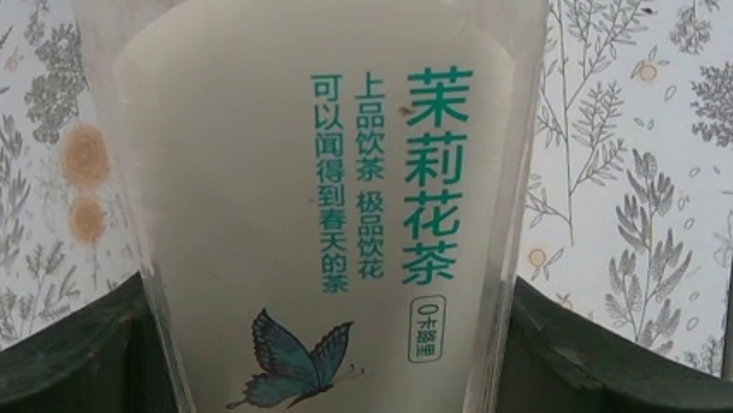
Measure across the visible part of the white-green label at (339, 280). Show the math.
Physical size: about 4.4 cm
Edge pixels: (162, 280), (494, 280)
Apparent size = 494 - 162 = 332 px
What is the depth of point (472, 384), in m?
0.100
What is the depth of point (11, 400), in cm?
6.2
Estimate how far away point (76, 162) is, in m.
0.448
